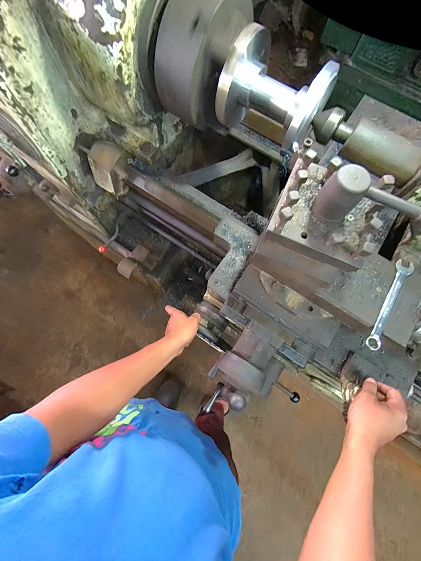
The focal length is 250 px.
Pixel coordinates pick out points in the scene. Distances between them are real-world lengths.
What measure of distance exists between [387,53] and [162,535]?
209.5 cm

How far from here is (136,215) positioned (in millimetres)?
988

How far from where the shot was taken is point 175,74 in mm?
468

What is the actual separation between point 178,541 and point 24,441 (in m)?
0.210

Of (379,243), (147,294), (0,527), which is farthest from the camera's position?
(147,294)

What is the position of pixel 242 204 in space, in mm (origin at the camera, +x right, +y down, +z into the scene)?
(139, -329, 1092)

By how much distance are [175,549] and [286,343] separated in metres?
0.364

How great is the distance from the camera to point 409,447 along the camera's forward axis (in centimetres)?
120.4

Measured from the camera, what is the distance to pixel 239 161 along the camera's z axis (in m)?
0.826

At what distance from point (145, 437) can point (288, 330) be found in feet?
1.081

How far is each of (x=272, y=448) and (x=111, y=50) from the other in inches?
63.29

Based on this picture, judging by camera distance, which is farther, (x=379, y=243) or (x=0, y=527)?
(x=379, y=243)

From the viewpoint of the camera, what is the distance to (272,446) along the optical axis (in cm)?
130.2

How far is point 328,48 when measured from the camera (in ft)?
4.911

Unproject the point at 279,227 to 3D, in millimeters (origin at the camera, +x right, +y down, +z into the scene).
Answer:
(98, -76, 360)

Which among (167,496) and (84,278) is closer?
(167,496)

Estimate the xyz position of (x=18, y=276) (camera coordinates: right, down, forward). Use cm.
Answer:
(-113.3, -2.1, 148.9)

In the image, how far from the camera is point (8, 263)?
1.502 meters

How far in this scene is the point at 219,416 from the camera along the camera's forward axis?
112.4 cm

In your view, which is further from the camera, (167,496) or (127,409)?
(127,409)

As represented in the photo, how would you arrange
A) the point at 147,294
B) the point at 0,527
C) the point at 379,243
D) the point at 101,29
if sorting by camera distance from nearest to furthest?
1. the point at 0,527
2. the point at 101,29
3. the point at 379,243
4. the point at 147,294

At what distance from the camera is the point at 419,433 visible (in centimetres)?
105.6

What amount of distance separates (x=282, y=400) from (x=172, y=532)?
4.009 ft
